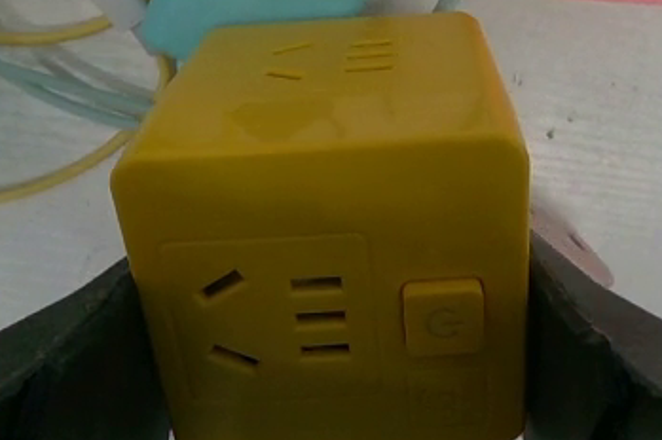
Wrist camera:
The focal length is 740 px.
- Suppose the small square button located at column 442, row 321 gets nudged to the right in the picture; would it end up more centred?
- no
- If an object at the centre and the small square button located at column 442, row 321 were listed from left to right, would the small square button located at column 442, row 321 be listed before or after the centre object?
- after
